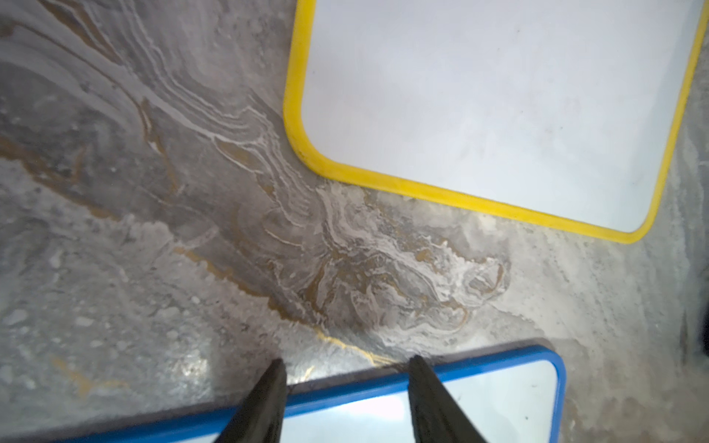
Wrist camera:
> So if I just push forward from here, do I pass within 4.1 centimetres of the blue-rimmed whiteboard at column 506, row 388? Return a boolean.
false
> What's the remaining forward stroke to the blue-rimmed whiteboard at column 506, row 388? A rough figure will do. Reply in plain English.
About 2 centimetres, forward only.
